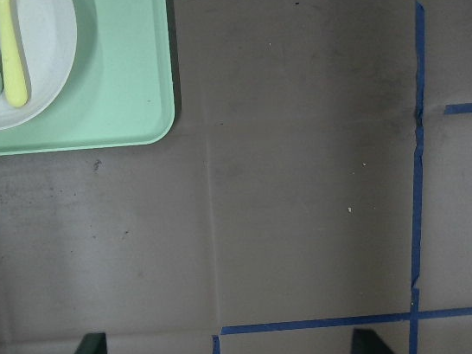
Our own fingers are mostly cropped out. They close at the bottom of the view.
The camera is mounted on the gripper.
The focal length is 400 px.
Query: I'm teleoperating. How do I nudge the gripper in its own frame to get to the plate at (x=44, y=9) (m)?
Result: Approximately 0.169 metres to the left, 0.221 metres up and 0.268 metres forward.
